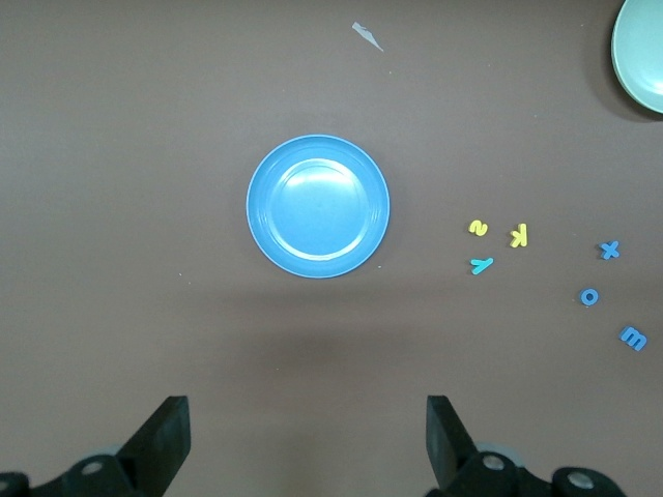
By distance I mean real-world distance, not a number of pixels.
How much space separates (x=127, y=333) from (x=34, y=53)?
0.412m

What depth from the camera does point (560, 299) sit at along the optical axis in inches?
23.47

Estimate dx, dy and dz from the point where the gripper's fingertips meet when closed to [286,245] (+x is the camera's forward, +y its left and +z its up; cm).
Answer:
(40.8, 5.8, 7.2)

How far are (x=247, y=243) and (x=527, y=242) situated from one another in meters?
0.410

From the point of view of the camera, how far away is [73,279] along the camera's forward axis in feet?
1.932

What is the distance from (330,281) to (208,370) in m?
0.231

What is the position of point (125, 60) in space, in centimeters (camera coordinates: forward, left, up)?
(54.9, 28.8, 26.6)

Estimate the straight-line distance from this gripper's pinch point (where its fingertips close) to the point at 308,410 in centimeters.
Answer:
48.8

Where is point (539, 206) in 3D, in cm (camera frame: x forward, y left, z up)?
(57.9, -29.6, 6.7)

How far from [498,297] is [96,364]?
615 millimetres

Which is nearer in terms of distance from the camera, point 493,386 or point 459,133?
point 459,133

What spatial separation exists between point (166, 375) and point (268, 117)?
0.413 m

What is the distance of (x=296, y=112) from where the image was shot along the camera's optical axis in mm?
560

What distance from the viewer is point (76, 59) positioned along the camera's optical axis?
0.549 metres

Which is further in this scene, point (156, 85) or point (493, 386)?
point (493, 386)

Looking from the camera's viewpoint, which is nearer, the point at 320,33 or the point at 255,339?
the point at 320,33

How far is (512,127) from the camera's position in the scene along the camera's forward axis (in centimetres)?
56.4

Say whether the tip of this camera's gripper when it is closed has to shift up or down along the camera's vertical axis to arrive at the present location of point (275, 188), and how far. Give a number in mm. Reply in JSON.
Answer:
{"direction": "up", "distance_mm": 152}

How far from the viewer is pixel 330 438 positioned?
24.50 inches

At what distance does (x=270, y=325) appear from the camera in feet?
1.966

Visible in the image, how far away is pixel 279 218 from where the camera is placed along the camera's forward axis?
22.36 inches

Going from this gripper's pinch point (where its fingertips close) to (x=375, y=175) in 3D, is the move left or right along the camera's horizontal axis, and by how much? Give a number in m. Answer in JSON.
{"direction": "right", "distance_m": 0.066}

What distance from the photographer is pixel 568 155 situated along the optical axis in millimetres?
570

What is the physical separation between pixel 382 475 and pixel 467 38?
2.170ft

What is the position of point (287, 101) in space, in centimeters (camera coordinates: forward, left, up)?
(55.8, 6.6, 21.1)
